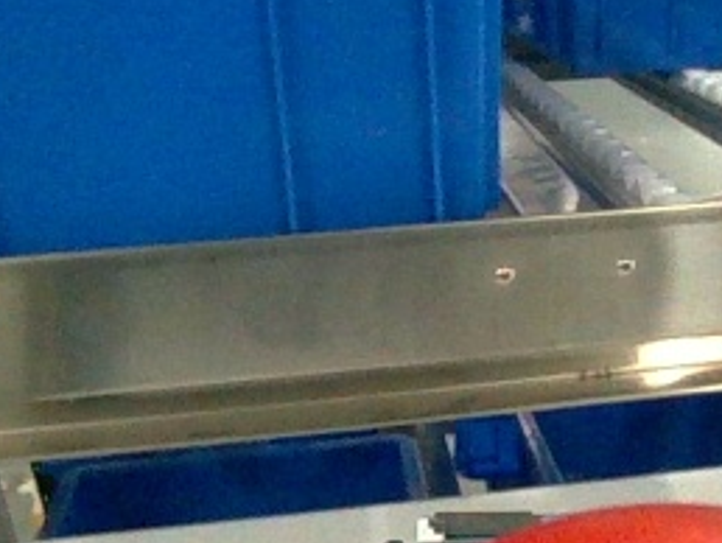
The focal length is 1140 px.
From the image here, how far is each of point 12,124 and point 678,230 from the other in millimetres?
299

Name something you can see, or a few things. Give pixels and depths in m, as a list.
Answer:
- large blue container [124,51]: 0.497 m

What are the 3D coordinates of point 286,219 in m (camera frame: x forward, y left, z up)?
(0.519, 0.033, 0.023)

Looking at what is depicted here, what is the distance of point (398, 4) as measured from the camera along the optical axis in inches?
18.82

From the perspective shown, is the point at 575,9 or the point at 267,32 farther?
the point at 575,9

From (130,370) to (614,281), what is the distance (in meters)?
0.221

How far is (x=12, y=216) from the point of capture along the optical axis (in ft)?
1.716

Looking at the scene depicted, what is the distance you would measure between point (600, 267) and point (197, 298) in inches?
7.12

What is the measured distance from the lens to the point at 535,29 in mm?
1040

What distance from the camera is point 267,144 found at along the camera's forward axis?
0.508m

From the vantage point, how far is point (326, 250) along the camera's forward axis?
1.623 ft

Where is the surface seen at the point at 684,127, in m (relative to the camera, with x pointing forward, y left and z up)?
(0.866, -0.252, 0.113)

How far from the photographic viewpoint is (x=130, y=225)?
0.523 meters

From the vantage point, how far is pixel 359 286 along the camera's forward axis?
0.502 metres

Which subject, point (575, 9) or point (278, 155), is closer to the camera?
point (278, 155)

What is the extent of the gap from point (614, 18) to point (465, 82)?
1.793 feet

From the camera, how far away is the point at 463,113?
50.0cm
